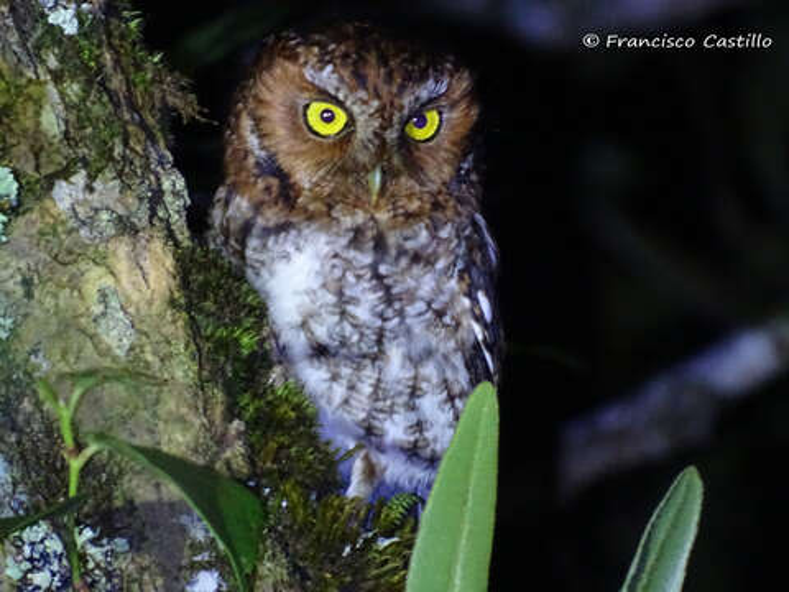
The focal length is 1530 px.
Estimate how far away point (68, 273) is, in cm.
36.9
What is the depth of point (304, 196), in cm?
49.8
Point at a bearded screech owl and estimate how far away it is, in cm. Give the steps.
Position in the image: (367, 239)
Opposite edges: (324, 32), (423, 495)
Span in the image = sqrt((423 - 324)**2 + (495 - 32)**2) = 473 px
Real span ~ 15.5 cm
Distance = focal length * real span / span in the image = 1530 * 15.5 / 473 = 50.1 cm
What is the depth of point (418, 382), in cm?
51.2
